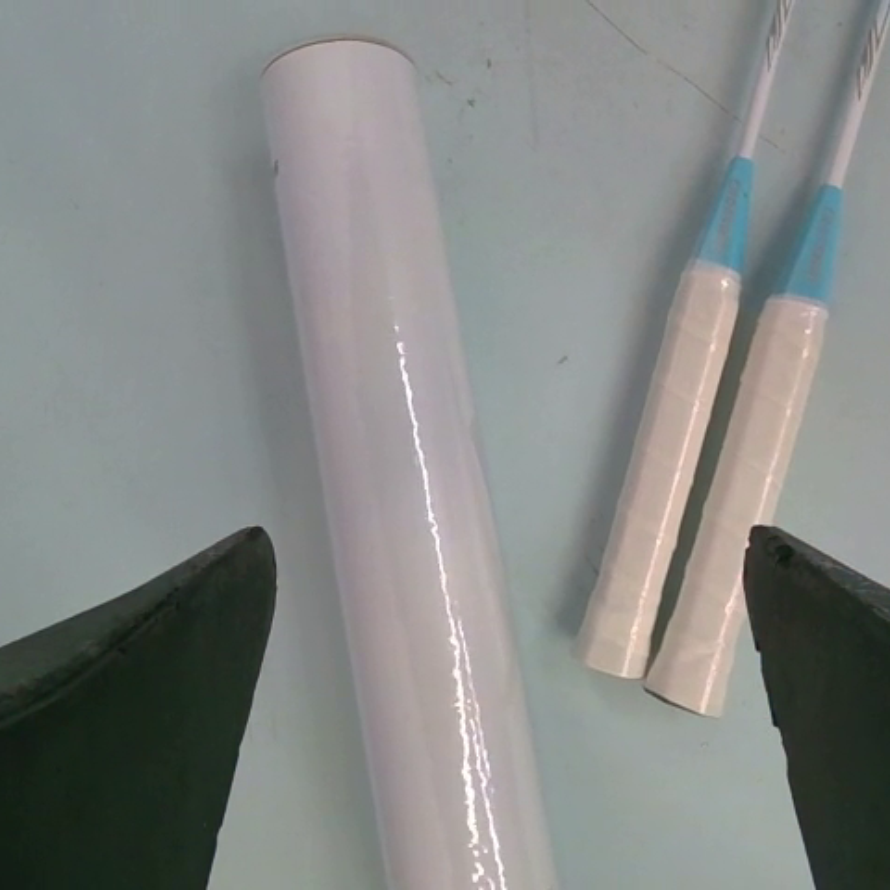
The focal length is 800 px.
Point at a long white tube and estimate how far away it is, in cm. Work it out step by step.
Pixel: (451, 755)
Endpoints: (323, 485), (479, 458)
Size in pixels = √((479 - 323)² + (485 - 458)²) = 158 px
Real size ≈ 6.0 cm
Depth = focal length × real size / size in pixels = 800 × 6.0 / 158 = 30.4 cm
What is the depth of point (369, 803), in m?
0.352
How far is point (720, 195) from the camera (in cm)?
31.1
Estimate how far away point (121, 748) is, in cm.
9.1
